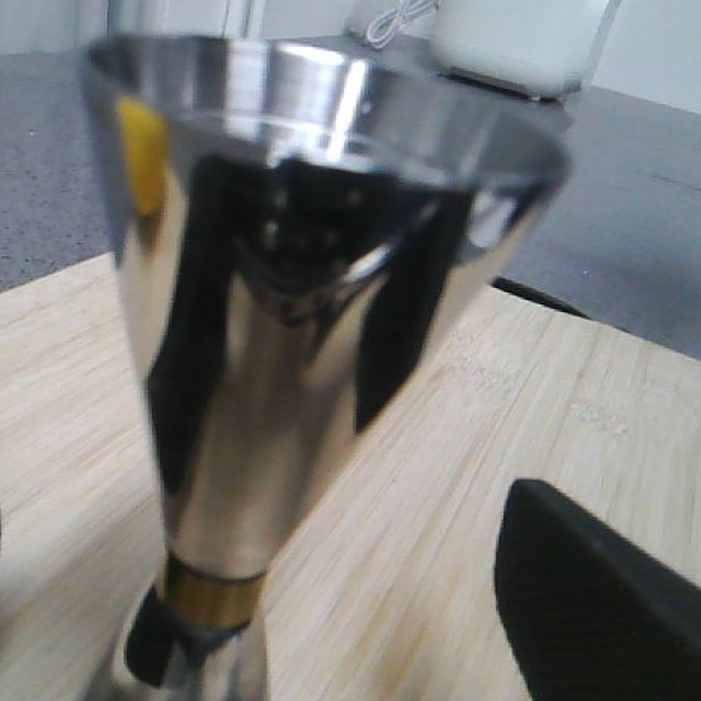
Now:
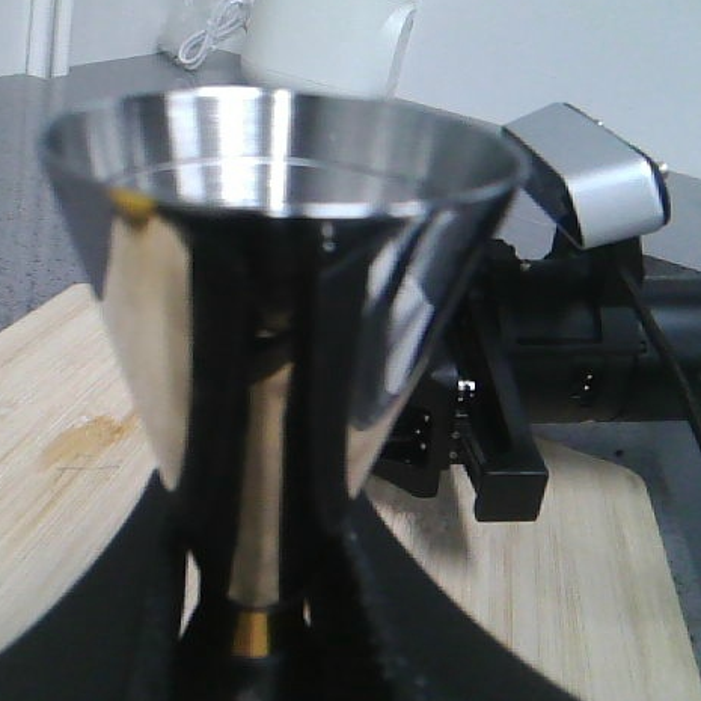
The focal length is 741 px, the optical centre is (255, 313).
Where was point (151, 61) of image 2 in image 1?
[340, 40]
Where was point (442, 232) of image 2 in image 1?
moved
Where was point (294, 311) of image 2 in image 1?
moved
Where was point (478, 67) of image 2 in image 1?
[692, 53]
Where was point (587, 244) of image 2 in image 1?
moved
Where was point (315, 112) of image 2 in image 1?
moved
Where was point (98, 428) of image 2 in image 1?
hidden
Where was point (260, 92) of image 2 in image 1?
moved
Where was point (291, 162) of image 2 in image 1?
moved
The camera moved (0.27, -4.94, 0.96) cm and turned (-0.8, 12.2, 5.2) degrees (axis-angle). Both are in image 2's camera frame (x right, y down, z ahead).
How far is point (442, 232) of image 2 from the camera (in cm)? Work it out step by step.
In image 1: it moved, so can't triangulate
Depth: about 6.2 cm
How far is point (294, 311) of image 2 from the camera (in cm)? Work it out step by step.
In image 1: it moved, so can't triangulate
Depth: about 6.1 cm
